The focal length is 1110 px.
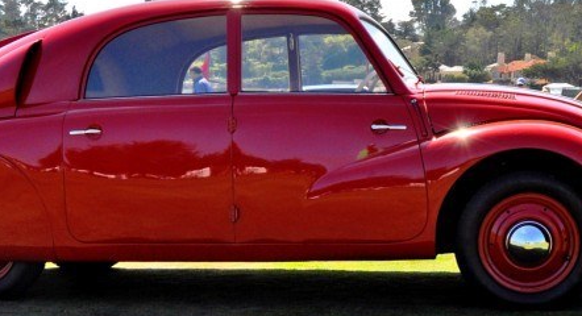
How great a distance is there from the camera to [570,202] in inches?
236

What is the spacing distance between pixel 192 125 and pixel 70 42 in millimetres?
962

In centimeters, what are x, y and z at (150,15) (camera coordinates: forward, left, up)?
(652, 83, 84)

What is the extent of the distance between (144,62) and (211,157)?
2.53ft

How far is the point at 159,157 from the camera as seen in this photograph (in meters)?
6.19

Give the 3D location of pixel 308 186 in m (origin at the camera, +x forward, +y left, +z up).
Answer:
(6.11, -0.10, -0.16)

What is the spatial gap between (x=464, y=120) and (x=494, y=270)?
2.76ft

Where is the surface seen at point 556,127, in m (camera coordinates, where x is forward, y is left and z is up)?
(6.12, -1.45, 0.17)

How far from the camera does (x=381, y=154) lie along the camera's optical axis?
6104 mm

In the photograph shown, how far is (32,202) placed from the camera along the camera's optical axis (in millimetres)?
6359

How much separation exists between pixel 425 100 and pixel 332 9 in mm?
777

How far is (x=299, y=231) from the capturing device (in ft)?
20.1

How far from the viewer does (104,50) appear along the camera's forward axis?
6491 millimetres

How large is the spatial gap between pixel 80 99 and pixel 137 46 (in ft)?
1.49

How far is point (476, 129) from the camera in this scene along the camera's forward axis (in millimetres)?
6129

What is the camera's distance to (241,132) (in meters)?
6.16

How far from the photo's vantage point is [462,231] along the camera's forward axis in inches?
239

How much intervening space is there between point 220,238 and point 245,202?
257mm
